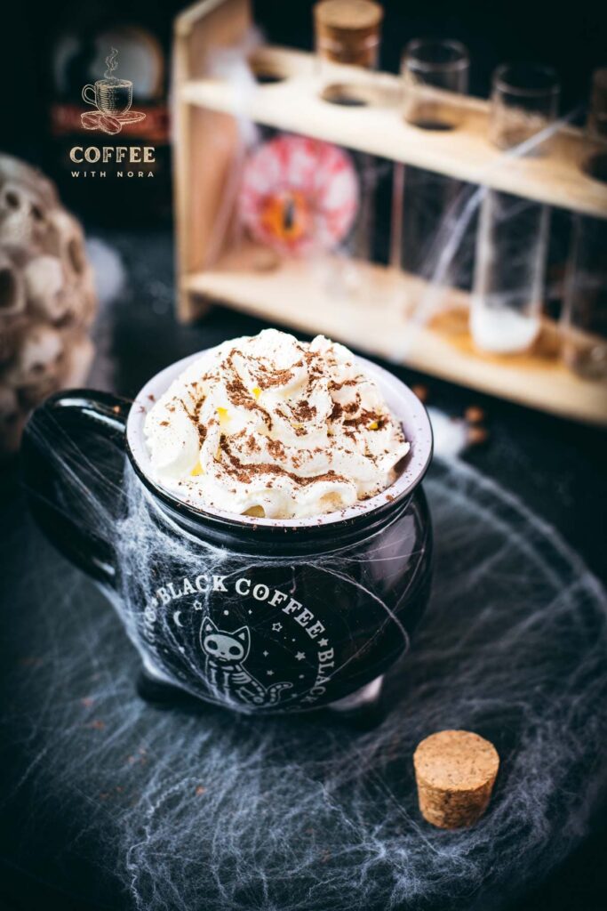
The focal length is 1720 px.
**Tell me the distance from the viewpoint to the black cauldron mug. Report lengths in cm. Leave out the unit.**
52.0

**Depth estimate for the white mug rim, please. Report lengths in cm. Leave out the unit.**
51.7

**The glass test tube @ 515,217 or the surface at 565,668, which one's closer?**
surface at 565,668

